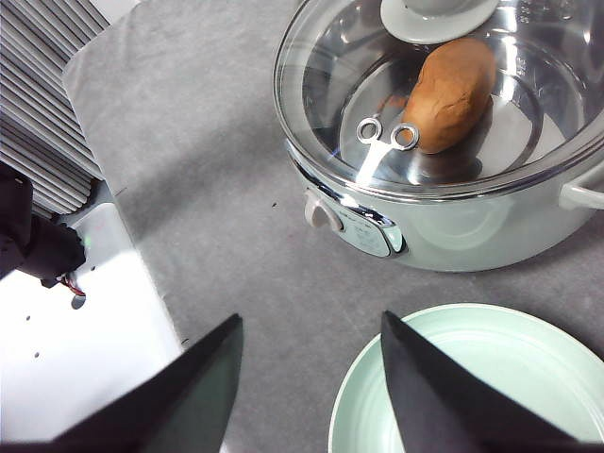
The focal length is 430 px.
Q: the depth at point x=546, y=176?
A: Roughly 22.4 centimeters.
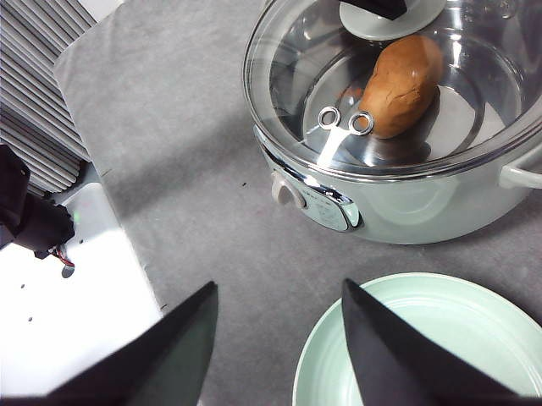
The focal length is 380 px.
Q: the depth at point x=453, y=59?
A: Roughly 36.1 centimeters.
